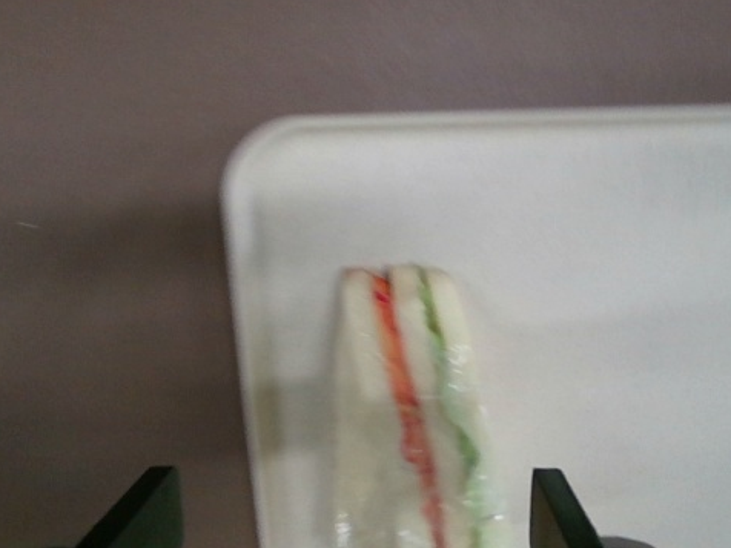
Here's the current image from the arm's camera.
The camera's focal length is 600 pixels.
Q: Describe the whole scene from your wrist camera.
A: A white tray with rounded corners rests on a plain brownish surface. In it lies a sandwich in clear wrapping, with red and green layers between pale slices. The dark tips of my gripper show at the bottom edge, and the picture is a little blurry.
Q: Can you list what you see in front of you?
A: I can see a wrapped sandwich, a white tray, a brownish surface and the dark tips of my gripper.
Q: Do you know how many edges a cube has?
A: Twelve edges
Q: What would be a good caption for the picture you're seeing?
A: A wrapped sandwich with red and green fillings lies in a white tray below a robot's gripper.
Q: I'm trying to figure out if point (648, 292) or point (429, 442) is closer to the camera. Which?
A: Point (429, 442).
